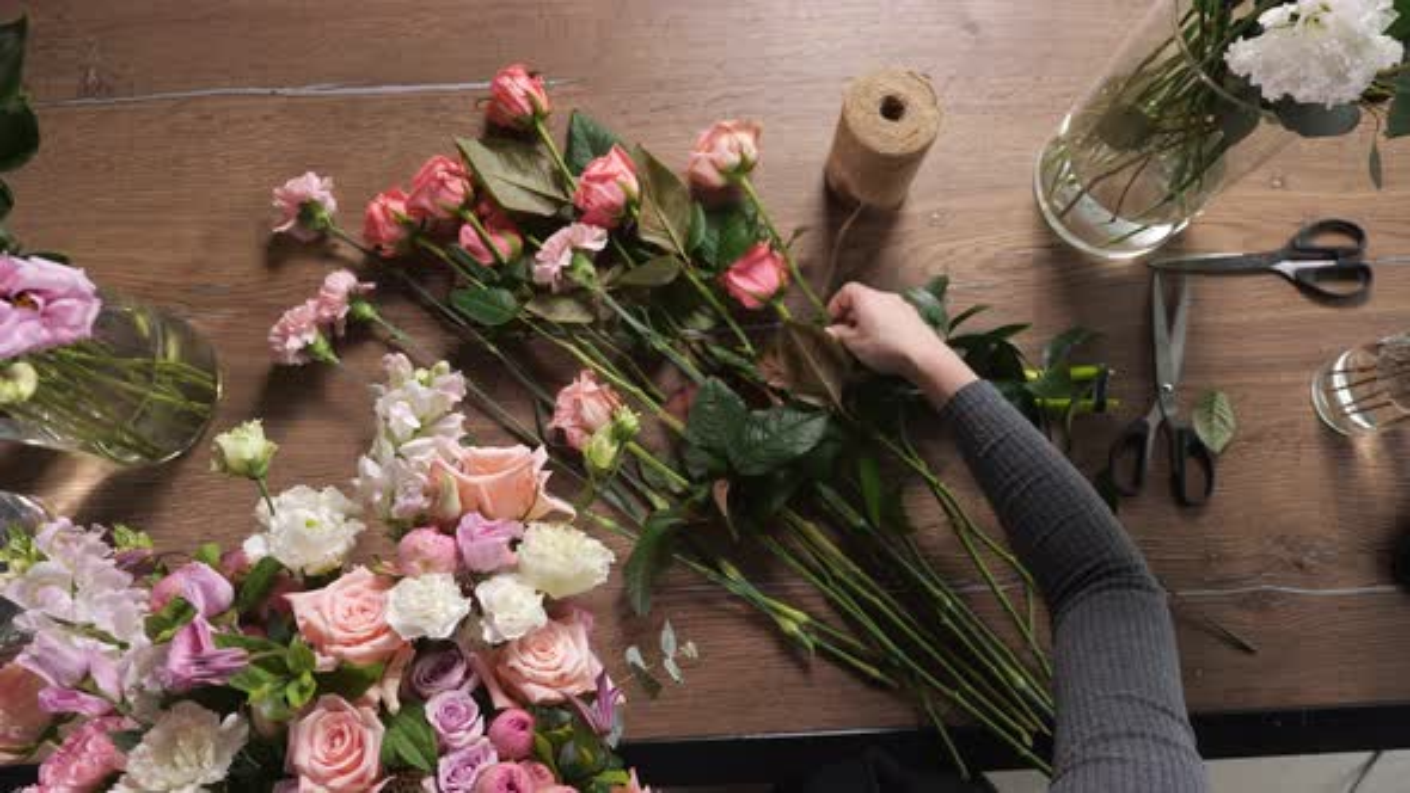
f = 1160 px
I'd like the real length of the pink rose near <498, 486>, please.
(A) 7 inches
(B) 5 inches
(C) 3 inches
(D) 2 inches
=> C
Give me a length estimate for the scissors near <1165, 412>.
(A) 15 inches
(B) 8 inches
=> B
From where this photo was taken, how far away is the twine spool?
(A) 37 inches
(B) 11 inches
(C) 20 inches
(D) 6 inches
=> A
